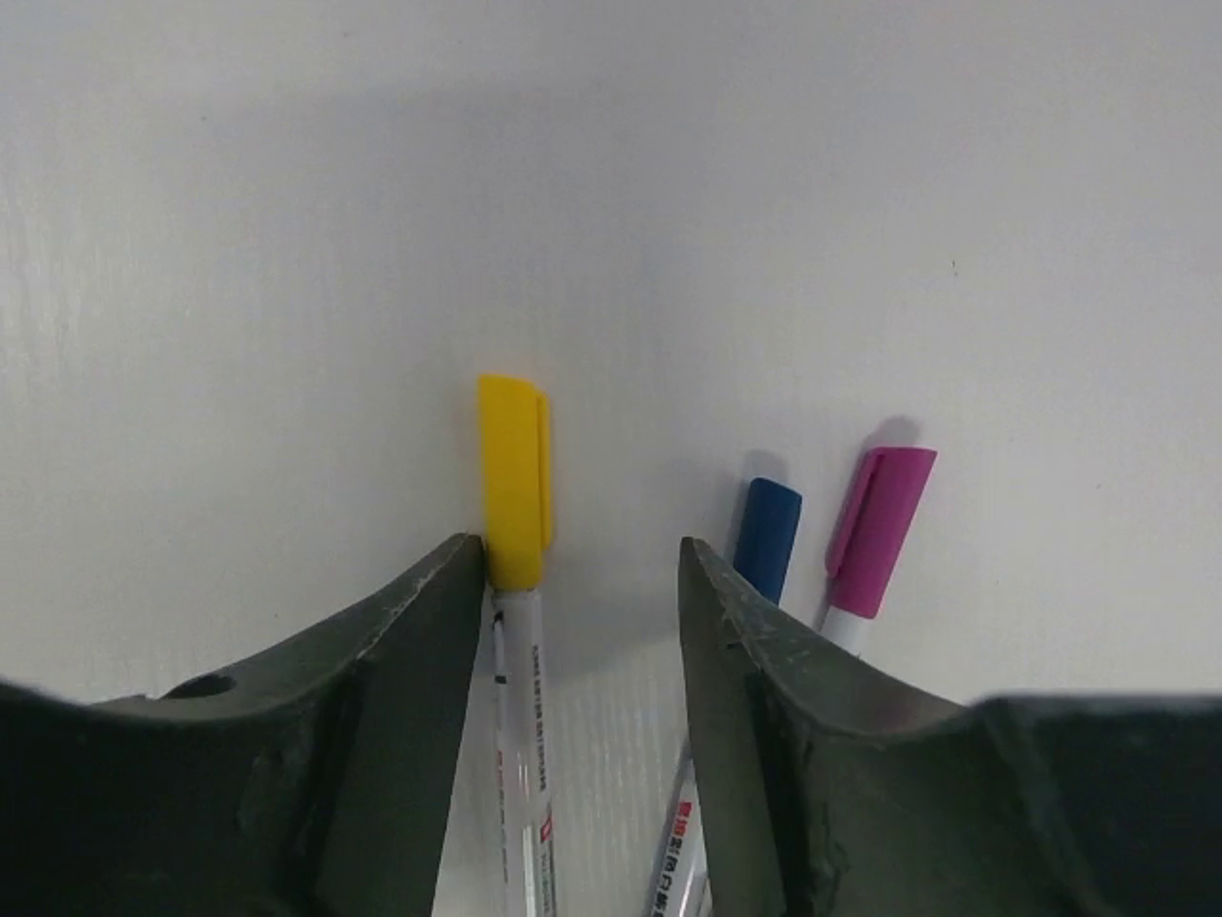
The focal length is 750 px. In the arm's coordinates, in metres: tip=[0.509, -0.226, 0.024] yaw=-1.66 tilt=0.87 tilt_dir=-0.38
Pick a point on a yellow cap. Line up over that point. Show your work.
Yellow cap: at (516, 440)
Spot straight below the gripper: (600, 549)
Gap right in the picture: about -0.019 m
Gap up in the picture: about 0.023 m
Picture right, in the arm's axes = (cos(yaw), sin(yaw)) = (cos(-1.66), sin(-1.66)) = (-0.089, -0.996)
Picture up, in the arm's axes = (-sin(yaw), cos(yaw)) = (0.996, -0.089)
Move = gap right * picture right + gap up * picture up = -0.019 * (-0.089, -0.996) + 0.023 * (0.996, -0.089) = (0.025, 0.017) m
Goal = tip + move = (0.509, -0.226) + (0.025, 0.017) = (0.534, -0.209) m
Length of the move = sqrt(0.025^2 + 0.017^2) = 0.030 m
Lined up before the move (within 0.02 m)? 0.030 >= 0.02, so no
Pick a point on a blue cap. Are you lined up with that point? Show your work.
Blue cap: at (774, 507)
Spot straight below the gripper: (600, 549)
Gap right in the picture: about 0.036 m
Gap up in the picture: about 0.008 m
Picture right, in the arm's axes = (cos(yaw), sin(yaw)) = (cos(-1.66), sin(-1.66)) = (-0.089, -0.996)
Picture up, in the arm's axes = (-sin(yaw), cos(yaw)) = (0.996, -0.089)
Move = gap right * picture right + gap up * picture up = 0.036 * (-0.089, -0.996) + 0.008 * (0.996, -0.089) = (0.005, -0.037) m
Goal = tip + move = (0.509, -0.226) + (0.005, -0.037) = (0.514, -0.263) m
Length of the move = sqrt(0.005^2 + (-0.037)^2) = 0.037 m
Lined up (within 0.02 m)? 0.037 >= 0.02, so no
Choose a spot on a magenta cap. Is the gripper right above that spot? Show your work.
Magenta cap: at (892, 472)
Spot straight below the gripper: (600, 549)
Gap right in the picture: about 0.068 m
Gap up in the picture: about 0.015 m
Picture right, in the arm's axes = (cos(yaw), sin(yaw)) = (cos(-1.66), sin(-1.66)) = (-0.089, -0.996)
Picture up, in the arm's axes = (-sin(yaw), cos(yaw)) = (0.996, -0.089)
Move = gap right * picture right + gap up * picture up = 0.068 * (-0.089, -0.996) + 0.015 * (0.996, -0.089) = (0.009, -0.069) m
Goal = tip + move = (0.509, -0.226) + (0.009, -0.069) = (0.518, -0.295) m
Length of the move = sqrt(0.009^2 + (-0.069)^2) = 0.070 m
Lined up (within 0.02 m)? 0.070 >= 0.02, so no
